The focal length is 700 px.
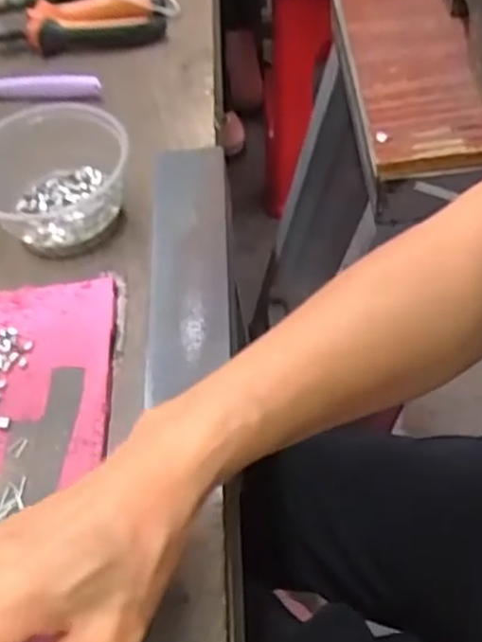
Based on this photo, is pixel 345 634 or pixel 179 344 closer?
pixel 179 344

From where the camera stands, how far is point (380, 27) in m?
0.67

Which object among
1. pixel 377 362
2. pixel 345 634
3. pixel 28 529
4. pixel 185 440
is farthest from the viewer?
pixel 345 634

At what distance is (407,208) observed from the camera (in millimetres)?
586

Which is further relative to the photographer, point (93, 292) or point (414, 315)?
point (93, 292)

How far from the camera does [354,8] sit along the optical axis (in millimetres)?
692

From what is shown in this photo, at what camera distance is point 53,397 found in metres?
0.39

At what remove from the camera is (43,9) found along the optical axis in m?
0.62

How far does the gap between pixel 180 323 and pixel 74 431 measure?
9.0 centimetres

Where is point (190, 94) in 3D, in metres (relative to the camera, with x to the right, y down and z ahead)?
(-0.039, -0.174, 0.568)

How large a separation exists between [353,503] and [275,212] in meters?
1.08

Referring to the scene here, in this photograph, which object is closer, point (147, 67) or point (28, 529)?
point (28, 529)

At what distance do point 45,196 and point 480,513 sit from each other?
1.339 feet

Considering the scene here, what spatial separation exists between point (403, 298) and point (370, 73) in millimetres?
367

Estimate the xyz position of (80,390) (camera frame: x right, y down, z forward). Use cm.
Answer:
(-9.0, 4.0, 39.3)

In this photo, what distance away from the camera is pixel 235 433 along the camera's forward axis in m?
0.28

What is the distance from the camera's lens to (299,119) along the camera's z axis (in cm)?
143.3

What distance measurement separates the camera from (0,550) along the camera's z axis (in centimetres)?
24.5

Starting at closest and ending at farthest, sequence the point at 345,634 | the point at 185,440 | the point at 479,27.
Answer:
the point at 185,440 → the point at 345,634 → the point at 479,27

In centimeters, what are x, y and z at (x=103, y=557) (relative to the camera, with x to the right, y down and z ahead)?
(-4.9, 8.5, 24.5)

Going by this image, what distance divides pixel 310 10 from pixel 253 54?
223mm

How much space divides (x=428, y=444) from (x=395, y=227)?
0.18 meters

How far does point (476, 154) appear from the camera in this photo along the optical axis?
55.2 centimetres
